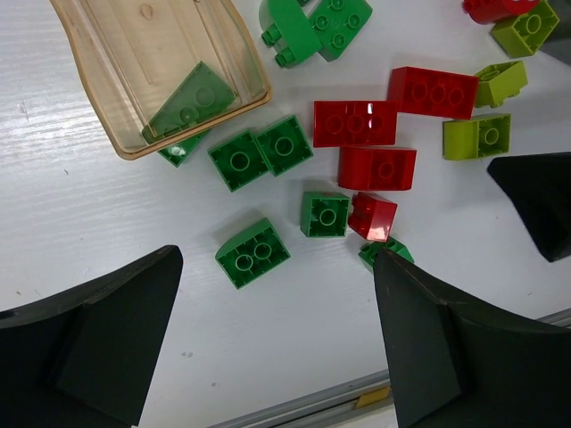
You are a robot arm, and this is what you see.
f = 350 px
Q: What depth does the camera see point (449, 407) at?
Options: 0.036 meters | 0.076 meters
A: 0.076 meters
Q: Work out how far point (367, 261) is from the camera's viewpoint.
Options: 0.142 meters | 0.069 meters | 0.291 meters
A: 0.291 meters
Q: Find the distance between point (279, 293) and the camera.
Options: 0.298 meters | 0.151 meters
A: 0.298 meters
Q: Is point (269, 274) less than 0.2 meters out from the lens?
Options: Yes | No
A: No
